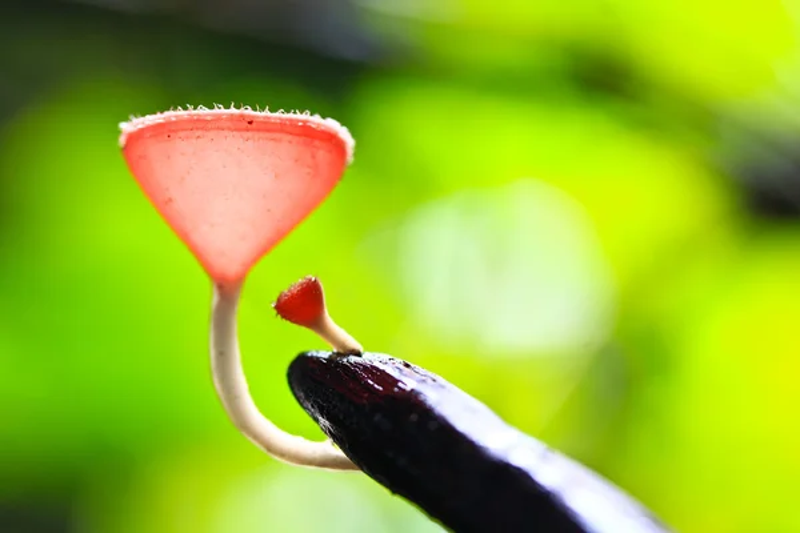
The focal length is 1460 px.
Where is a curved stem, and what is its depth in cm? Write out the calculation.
Pixel: (246, 403)
Opposite edges: (214, 285), (303, 465)
Span in pixels = √((303 − 214)² + (465 − 285)²) = 201 px
Real span ≈ 2.1 cm
Depth = focal length × real span / span in pixels = 1460 × 2.1 / 201 = 15.3 cm
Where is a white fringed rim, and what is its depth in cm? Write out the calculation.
Pixel: (238, 112)
Opposite edges: (120, 123), (352, 136)
Span in pixels = √((352 − 120)² + (136 − 123)²) = 232 px
Real span ≈ 2.3 cm
Depth = focal length × real span / span in pixels = 1460 × 2.3 / 232 = 14.5 cm
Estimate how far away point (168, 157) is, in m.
0.148
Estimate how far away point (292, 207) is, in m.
0.153
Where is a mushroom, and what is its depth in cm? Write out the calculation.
Pixel: (238, 221)
Opposite edges: (219, 107), (275, 456)
Span in pixels = √((275 − 219)² + (456 − 107)²) = 353 px
Real span ≈ 3.6 cm
Depth = focal length × real span / span in pixels = 1460 × 3.6 / 353 = 14.9 cm
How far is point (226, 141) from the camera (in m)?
0.145
